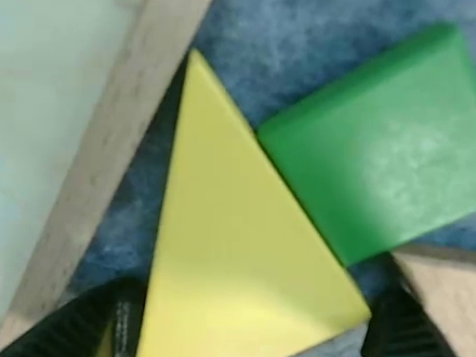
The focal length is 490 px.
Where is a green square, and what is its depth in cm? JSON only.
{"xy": [387, 156], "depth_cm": 8.7}
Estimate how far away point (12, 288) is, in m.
0.111
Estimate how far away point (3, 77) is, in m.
0.090
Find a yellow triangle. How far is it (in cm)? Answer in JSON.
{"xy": [248, 287], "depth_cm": 10.0}
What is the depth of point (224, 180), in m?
0.089
